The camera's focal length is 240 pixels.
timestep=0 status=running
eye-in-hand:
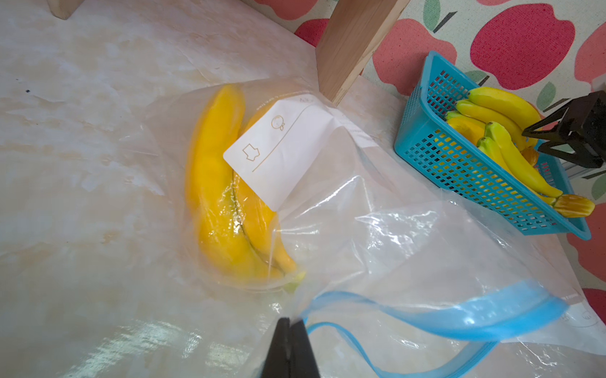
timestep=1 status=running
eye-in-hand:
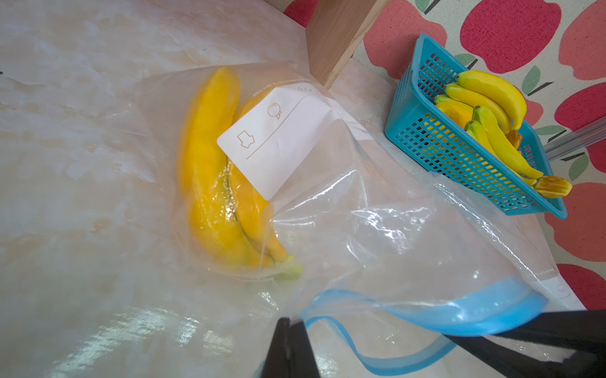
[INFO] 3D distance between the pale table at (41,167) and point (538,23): 83.1 centimeters
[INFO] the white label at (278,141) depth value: 16.1 centimeters
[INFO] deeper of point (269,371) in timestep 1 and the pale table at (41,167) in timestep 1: the pale table at (41,167) in timestep 1
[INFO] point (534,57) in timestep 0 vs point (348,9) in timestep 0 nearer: point (348,9) in timestep 0
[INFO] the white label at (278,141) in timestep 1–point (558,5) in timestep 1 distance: 67.9 centimeters
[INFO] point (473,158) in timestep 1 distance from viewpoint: 42.7 centimeters
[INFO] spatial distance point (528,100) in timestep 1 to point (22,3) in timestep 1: 96.1 centimeters
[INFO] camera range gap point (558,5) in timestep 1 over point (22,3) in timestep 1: 24.4 centimeters
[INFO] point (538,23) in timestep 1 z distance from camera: 52.2 centimeters
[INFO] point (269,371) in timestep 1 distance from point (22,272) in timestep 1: 22.1 centimeters
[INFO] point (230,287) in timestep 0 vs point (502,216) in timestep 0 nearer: point (230,287) in timestep 0
